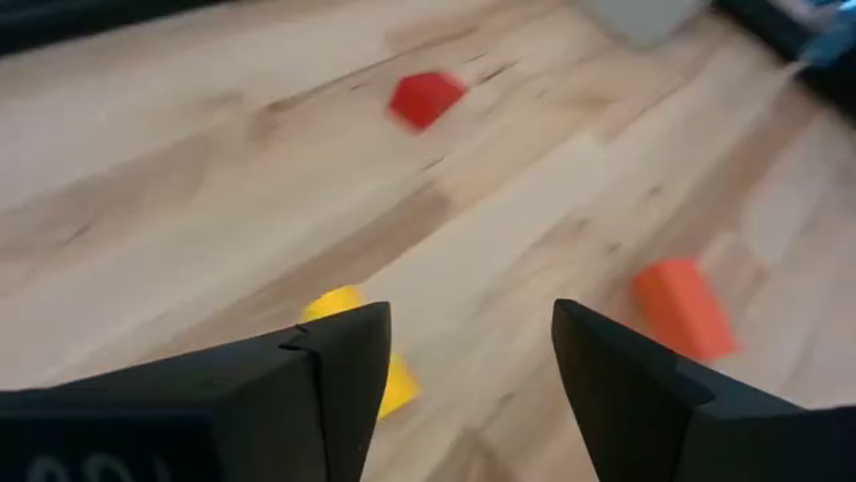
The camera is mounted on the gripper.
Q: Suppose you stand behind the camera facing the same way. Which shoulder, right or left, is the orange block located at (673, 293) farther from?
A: left
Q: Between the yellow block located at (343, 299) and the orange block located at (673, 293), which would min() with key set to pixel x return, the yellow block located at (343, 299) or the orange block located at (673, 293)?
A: the yellow block
